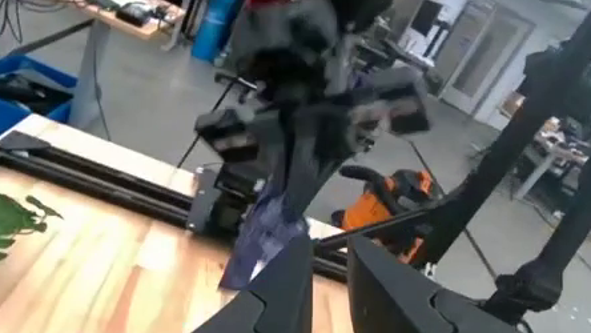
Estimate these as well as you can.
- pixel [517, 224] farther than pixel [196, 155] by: 58.9 inches
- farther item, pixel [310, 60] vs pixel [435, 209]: pixel [435, 209]
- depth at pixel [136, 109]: 114.4 inches
